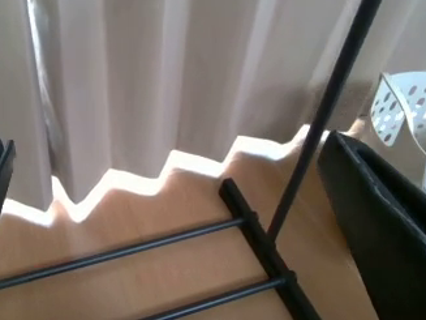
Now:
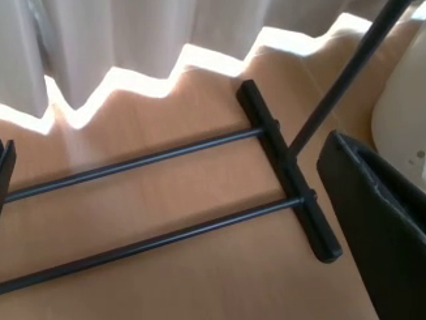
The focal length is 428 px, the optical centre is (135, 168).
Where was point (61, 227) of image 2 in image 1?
[62, 310]
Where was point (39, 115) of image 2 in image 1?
[44, 208]
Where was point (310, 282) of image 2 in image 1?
out of view
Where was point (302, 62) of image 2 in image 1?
[275, 164]
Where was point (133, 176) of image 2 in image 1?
[128, 263]
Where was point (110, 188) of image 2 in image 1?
[107, 273]
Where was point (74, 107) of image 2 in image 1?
[75, 202]
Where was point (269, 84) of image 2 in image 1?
[246, 182]
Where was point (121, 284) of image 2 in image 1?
out of view
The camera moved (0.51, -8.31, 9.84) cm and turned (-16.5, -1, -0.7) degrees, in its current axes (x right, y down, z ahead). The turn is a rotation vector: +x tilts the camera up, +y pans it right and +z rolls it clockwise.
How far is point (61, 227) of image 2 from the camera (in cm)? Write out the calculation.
In image 1: (62, 310)
Lens distortion: small
Without the rotation = (62, 310) rotated by (16.5, 1, 0.7) degrees = (72, 181)
Parallax in y = 181 - 227 = -46 px
Pixels from centre = 181 - 168 = 13 px
Depth = (focal length * move down - pixels from centre * move ahead) / parallax = (428 * (-8.31) - 13 * 9.84) / (-46) = (-3556.68 - 127.92) / (-46) = -3684.6 / (-46) = 80.1 cm
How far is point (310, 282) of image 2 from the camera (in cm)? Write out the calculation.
In image 1: out of view, so can't triangulate
Depth ~ 75.7 cm
